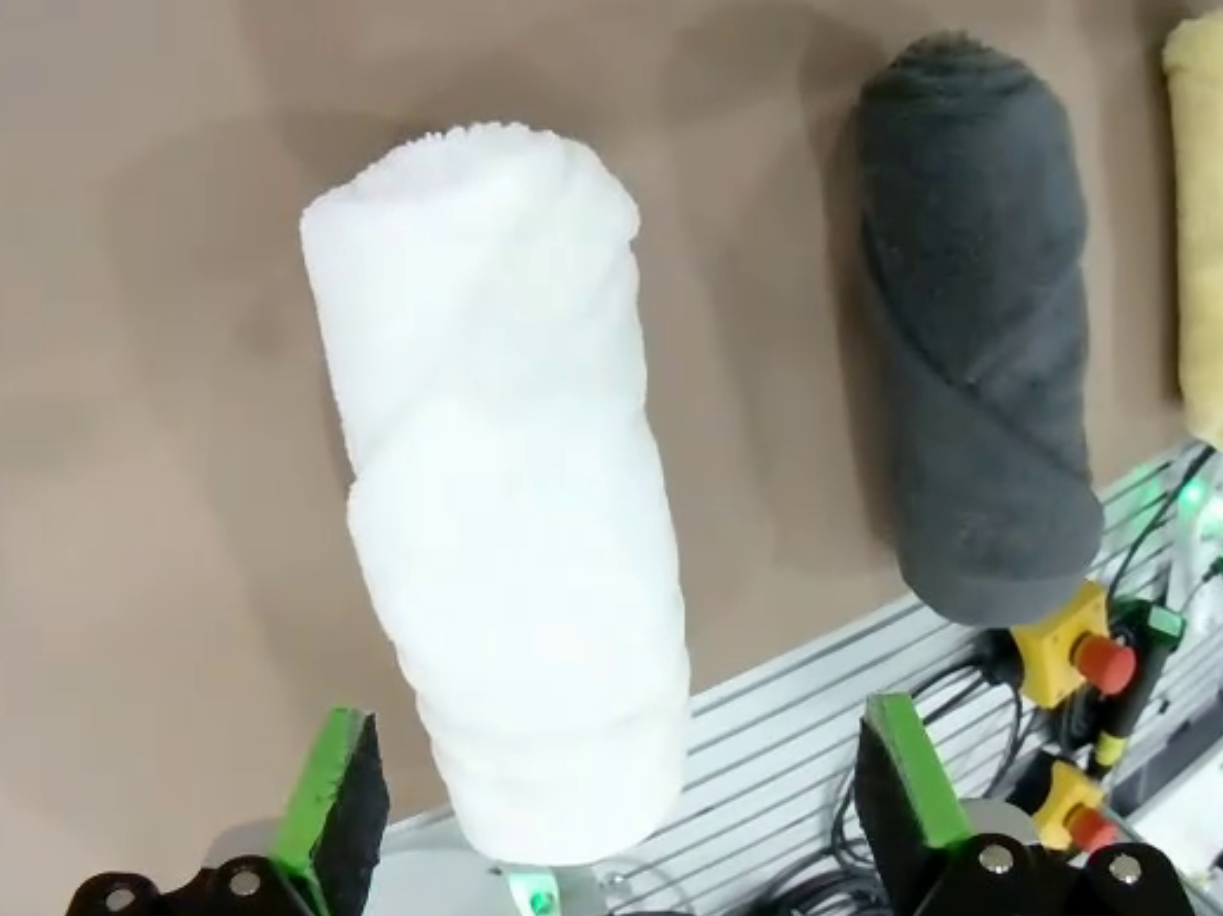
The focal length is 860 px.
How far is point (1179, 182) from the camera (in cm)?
32.5
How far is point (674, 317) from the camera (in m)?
0.276
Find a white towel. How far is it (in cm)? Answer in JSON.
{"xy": [504, 475], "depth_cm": 19.2}
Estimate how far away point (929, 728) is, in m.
0.620
